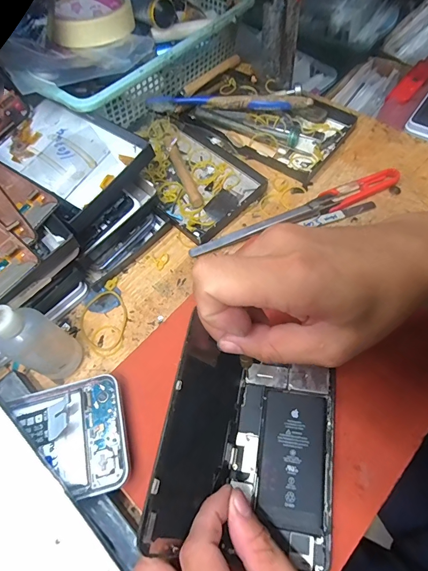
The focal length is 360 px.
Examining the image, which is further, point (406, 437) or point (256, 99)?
point (256, 99)

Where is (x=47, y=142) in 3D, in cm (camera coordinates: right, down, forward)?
(-16.7, -14.4, 36.8)

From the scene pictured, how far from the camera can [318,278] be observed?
0.17m

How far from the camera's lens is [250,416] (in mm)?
265

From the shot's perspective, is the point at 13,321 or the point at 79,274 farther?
the point at 79,274

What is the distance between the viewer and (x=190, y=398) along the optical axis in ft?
0.76

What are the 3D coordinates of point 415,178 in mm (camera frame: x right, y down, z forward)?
(205, -109, 365)

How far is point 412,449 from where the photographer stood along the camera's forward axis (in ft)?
0.81

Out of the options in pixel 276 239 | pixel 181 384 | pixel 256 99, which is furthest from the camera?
pixel 256 99

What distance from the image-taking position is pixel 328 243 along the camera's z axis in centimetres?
18.6

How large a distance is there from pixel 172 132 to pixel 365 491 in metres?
0.39

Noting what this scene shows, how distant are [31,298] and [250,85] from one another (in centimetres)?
34.3

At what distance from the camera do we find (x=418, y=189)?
360 mm

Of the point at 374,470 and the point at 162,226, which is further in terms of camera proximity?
the point at 162,226

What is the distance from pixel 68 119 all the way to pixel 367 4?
625 mm

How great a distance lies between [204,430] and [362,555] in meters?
0.22

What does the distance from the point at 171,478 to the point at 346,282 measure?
0.15 m

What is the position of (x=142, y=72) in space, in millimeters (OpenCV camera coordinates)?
(-72, -214, 364)

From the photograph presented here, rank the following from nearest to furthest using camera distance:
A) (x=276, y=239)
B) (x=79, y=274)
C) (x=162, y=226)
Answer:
(x=276, y=239) < (x=79, y=274) < (x=162, y=226)

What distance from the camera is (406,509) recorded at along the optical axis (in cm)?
40.4

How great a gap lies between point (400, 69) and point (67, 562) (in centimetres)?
72.5

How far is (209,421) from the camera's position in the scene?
241 millimetres

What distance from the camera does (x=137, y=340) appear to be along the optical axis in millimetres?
312
